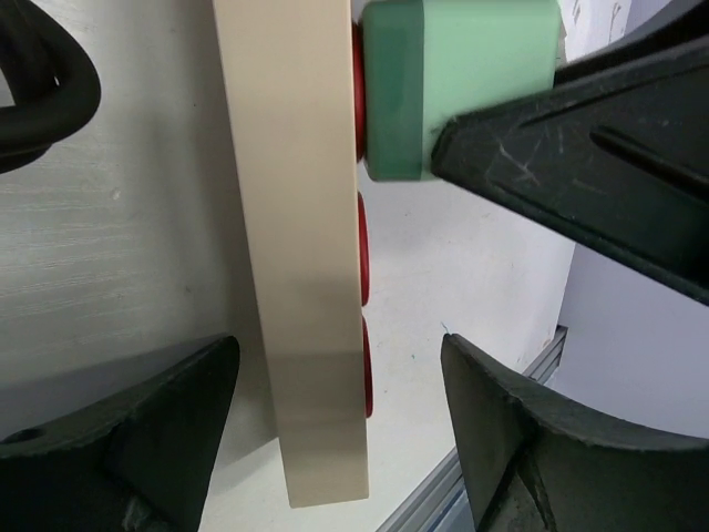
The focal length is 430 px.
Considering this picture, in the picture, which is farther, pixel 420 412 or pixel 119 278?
pixel 420 412

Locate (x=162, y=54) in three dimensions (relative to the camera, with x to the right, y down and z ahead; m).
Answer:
(-0.051, -0.055, 0.109)

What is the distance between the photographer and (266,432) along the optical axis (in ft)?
0.577

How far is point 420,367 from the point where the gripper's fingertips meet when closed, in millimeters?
152

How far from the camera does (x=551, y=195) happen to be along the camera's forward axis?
4.09 inches

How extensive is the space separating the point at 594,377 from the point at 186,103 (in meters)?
0.787

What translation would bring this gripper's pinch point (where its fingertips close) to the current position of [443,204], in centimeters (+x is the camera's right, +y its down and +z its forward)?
(5.8, -6.4, 11.3)

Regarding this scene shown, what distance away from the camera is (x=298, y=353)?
0.122m

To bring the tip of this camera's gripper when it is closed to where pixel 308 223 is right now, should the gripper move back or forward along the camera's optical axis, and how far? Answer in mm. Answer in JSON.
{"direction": "back", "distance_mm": 40}

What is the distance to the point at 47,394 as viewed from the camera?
0.106 metres

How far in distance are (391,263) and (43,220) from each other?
157 mm

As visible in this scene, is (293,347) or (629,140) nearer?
(629,140)

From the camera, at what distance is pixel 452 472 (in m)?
0.392

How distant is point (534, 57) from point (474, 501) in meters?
0.110

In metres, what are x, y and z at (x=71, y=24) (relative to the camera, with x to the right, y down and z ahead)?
(-0.063, -0.053, 0.093)

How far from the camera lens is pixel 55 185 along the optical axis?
0.097 meters

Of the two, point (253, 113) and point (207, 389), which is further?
point (207, 389)

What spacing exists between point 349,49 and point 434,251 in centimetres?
18.2

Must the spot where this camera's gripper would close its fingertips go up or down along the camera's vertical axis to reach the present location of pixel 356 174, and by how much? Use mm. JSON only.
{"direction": "up", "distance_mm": 48}

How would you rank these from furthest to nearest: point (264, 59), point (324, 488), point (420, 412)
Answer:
point (420, 412)
point (324, 488)
point (264, 59)

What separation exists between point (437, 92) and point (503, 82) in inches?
0.62

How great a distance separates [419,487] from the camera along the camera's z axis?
0.341 metres

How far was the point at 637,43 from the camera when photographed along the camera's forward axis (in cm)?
11.9

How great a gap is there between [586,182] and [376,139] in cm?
5.2

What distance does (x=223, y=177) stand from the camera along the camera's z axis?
0.432ft

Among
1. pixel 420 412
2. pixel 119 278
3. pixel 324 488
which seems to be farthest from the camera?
pixel 420 412

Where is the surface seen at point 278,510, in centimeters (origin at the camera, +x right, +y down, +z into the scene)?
(-3.8, 10.9, 19.5)
